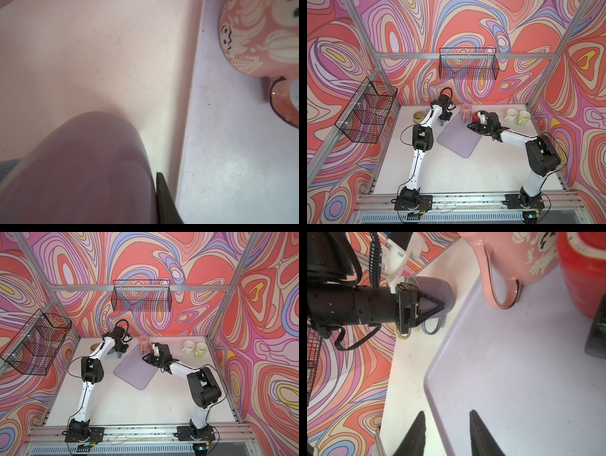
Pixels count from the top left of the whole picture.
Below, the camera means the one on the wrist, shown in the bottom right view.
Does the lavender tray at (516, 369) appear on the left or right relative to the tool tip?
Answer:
right
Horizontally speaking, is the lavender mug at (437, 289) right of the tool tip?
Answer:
Nope
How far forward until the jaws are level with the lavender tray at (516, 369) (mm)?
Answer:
80
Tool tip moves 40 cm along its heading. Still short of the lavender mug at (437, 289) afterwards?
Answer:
Nope
